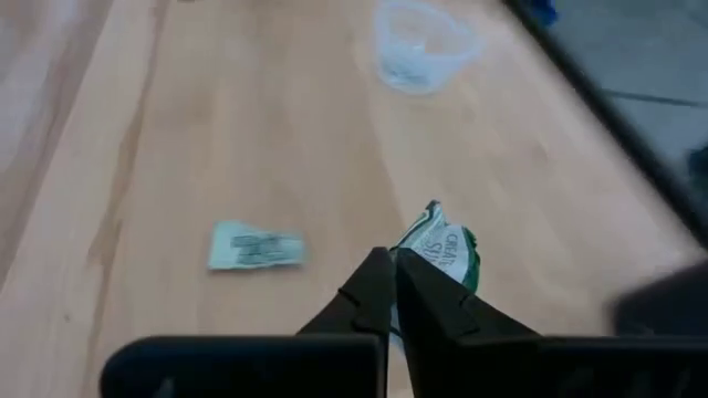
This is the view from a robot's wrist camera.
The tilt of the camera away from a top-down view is 38 degrees.
